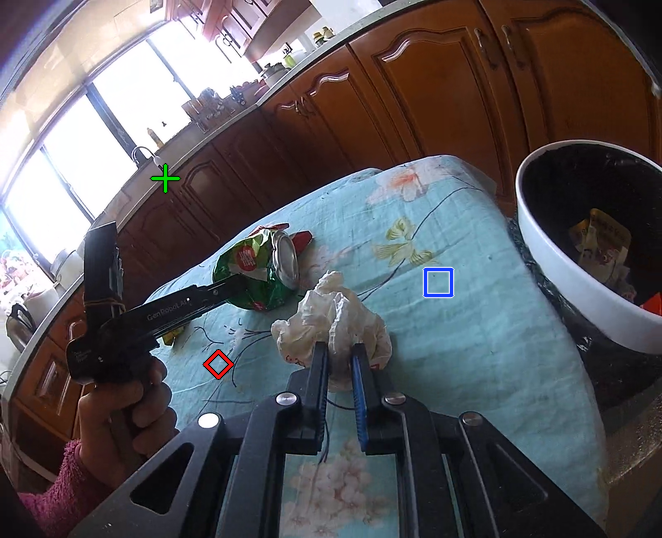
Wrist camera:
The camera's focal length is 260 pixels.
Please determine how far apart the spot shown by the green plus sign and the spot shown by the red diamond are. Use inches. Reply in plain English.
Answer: Somewhere around 55.4 in.
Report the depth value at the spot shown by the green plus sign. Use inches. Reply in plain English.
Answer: Roughly 44.1 in.
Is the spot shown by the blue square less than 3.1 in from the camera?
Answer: nope
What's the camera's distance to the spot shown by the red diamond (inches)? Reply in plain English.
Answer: It's roughly 9.0 in from the lens.
